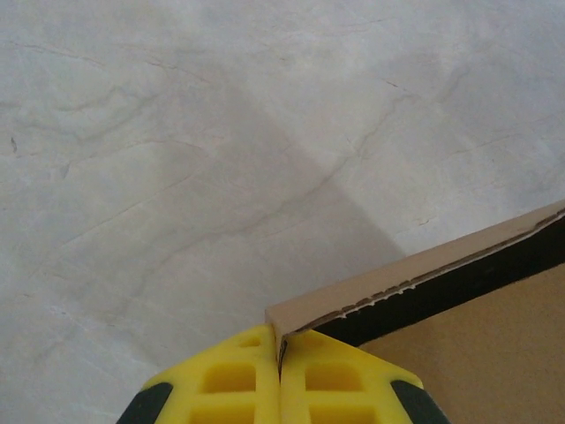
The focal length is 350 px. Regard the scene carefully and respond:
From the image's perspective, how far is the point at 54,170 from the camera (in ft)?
0.812

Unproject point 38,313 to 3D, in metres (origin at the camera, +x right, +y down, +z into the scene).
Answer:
(-0.161, 0.068, 0.232)

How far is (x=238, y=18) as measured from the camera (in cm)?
27.9

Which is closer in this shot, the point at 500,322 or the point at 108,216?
the point at 500,322

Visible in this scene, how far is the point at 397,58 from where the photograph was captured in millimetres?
286

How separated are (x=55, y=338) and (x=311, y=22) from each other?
30.4 centimetres

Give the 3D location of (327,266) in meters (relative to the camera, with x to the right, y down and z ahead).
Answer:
(0.036, 0.039, 0.253)

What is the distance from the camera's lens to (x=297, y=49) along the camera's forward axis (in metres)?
0.279

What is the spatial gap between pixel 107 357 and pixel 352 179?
0.214m

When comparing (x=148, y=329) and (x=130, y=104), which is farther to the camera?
(x=130, y=104)

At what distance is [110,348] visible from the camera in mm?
232

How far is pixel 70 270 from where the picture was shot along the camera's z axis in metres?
0.238

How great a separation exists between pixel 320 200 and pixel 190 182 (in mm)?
98

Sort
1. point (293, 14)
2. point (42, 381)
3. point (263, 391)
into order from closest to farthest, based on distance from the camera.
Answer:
point (263, 391) < point (42, 381) < point (293, 14)

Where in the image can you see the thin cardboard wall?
(415,274)

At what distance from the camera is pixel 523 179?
0.912 feet

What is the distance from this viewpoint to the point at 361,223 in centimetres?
26.1

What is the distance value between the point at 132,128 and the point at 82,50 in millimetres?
75
